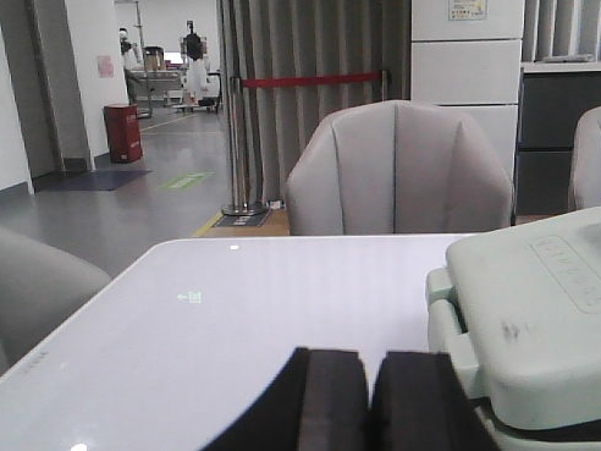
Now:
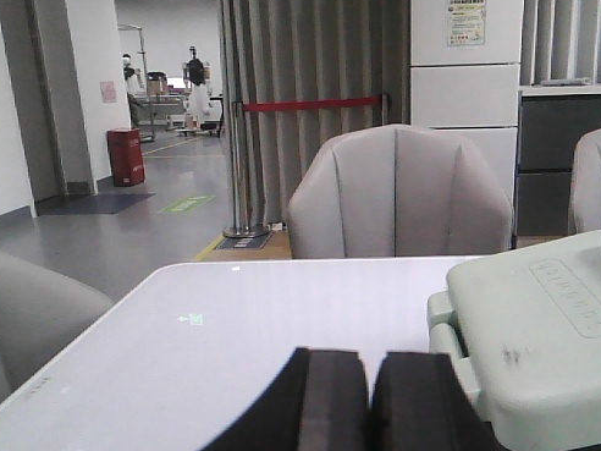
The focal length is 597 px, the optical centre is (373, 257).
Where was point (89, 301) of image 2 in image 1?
[87, 276]
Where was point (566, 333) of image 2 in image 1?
[566, 309]
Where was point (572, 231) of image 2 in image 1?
[572, 208]
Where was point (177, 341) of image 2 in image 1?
[176, 317]
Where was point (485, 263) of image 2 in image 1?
[485, 240]
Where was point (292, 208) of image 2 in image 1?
[291, 185]
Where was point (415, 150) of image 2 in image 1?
[416, 127]
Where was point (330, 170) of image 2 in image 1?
[329, 147]
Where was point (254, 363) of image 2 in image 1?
[253, 339]
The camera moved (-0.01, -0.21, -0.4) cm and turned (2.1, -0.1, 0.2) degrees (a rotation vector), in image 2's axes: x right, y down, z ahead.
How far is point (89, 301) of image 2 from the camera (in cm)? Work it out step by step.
In image 1: (87, 276)
Lens distortion: small
Without the rotation = (87, 276) rotated by (-2.1, 0.1, -0.2) degrees = (88, 299)
Shift in y = 299 − 301 = -2 px, too small to triangulate
Depth ≈ 76.3 cm
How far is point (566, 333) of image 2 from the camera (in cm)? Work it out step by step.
In image 1: (566, 309)
Lens distortion: small
Without the rotation = (566, 309) rotated by (-2.1, 0.1, -0.2) degrees = (568, 330)
Shift in y = 330 − 333 = -3 px, too small to triangulate
Depth ≈ 38.9 cm
